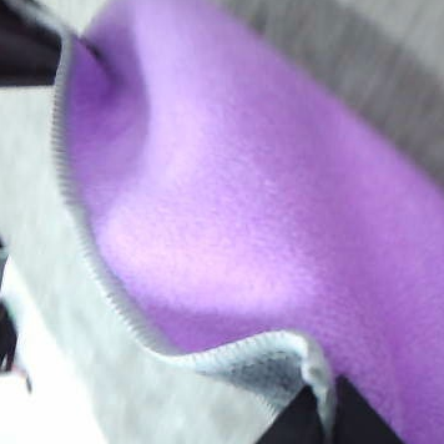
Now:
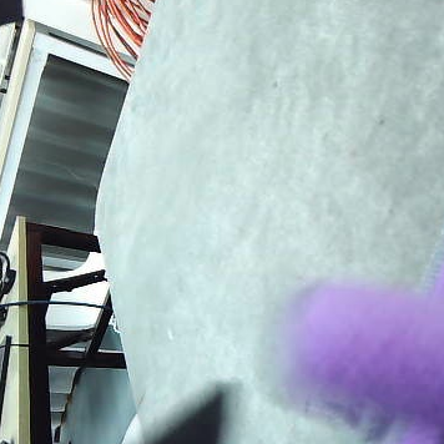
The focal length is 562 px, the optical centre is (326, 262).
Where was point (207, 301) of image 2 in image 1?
[40, 152]
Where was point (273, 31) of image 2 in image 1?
out of view
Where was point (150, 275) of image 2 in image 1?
out of view
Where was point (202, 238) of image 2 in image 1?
[27, 102]
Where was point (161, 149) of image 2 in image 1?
out of view
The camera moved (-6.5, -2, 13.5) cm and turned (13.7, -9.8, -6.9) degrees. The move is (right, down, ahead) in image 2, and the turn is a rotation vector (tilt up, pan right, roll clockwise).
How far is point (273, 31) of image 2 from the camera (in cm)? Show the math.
Same point in image 1: out of view, so can't triangulate
Depth by eye ~ 32.8 cm
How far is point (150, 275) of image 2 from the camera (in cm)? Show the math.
Same point in image 1: out of view, so can't triangulate
Depth by eye ~ 43.7 cm
